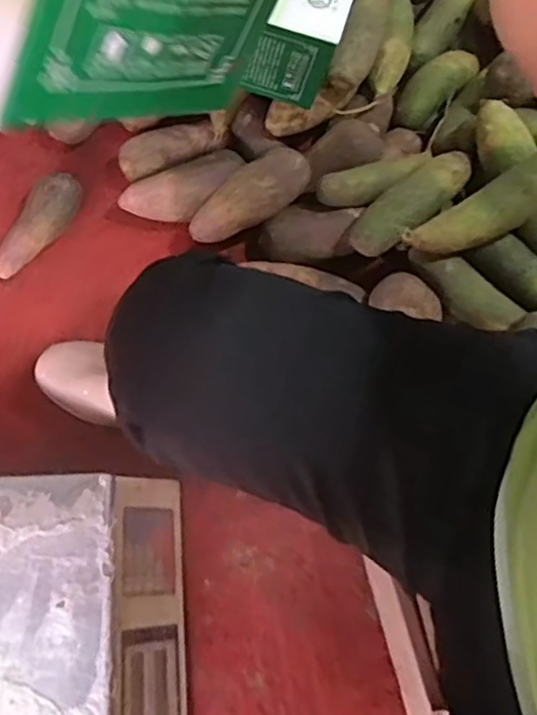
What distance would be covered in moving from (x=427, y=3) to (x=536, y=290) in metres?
0.474

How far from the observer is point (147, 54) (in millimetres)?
236

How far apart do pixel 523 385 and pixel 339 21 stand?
18.24 inches

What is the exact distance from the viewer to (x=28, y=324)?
31.42 inches

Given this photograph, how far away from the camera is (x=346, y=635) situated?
31.43 inches

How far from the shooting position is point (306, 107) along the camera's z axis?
0.813m

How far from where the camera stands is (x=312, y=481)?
0.434m

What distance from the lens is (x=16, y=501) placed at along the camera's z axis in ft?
2.165

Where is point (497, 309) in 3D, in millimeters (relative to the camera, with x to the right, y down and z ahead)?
(253, -67, 785)

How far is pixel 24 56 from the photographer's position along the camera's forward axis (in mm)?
194

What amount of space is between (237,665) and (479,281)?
483 mm

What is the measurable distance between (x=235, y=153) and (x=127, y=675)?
1.937ft

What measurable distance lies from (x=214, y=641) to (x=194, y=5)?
0.675 m

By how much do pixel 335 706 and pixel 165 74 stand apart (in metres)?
0.691

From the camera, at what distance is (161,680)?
2.343ft

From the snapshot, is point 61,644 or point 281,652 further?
point 281,652

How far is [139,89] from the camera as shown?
25.0 cm

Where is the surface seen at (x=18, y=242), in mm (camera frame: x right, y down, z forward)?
(-320, -147, 785)

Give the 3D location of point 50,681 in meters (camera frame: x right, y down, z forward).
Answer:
(-0.196, 0.268, 0.636)
